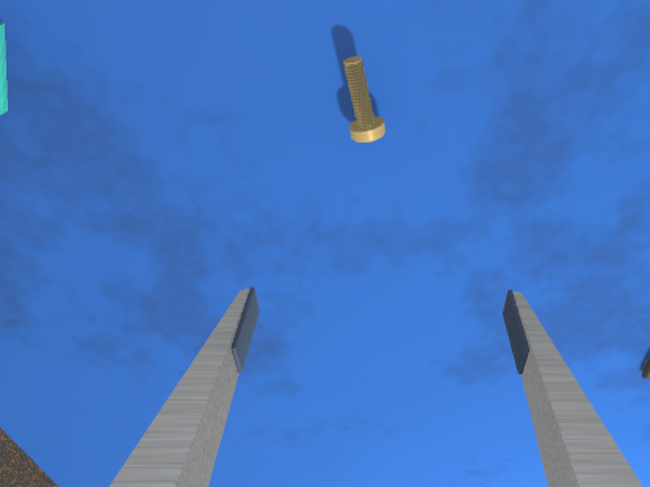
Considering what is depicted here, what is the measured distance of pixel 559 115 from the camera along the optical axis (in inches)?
7.74

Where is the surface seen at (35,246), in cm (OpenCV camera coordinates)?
(-14.7, 0.2, 27.0)

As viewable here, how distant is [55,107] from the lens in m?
0.22

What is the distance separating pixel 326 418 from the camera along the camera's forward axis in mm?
354

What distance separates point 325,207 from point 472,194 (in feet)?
0.24

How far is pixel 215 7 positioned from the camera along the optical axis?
0.19 meters

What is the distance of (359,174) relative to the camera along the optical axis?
225mm

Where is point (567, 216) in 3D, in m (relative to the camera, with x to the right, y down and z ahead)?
(0.126, -0.014, 0.228)

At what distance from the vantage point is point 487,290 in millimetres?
263

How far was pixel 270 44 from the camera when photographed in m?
0.19

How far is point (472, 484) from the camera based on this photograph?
40.7 cm
